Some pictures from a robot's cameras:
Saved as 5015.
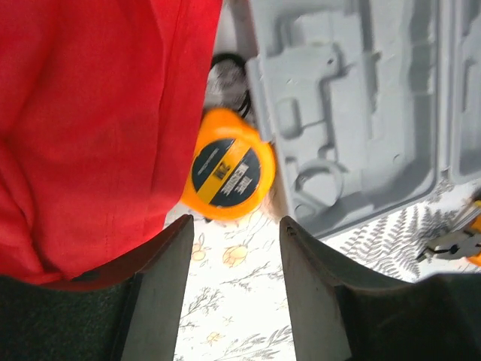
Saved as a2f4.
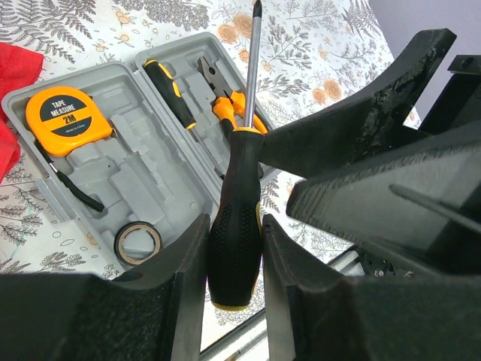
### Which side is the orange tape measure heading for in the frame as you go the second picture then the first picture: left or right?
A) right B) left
A

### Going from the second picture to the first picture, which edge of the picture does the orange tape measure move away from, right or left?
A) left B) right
A

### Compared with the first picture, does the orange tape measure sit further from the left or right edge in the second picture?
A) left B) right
B

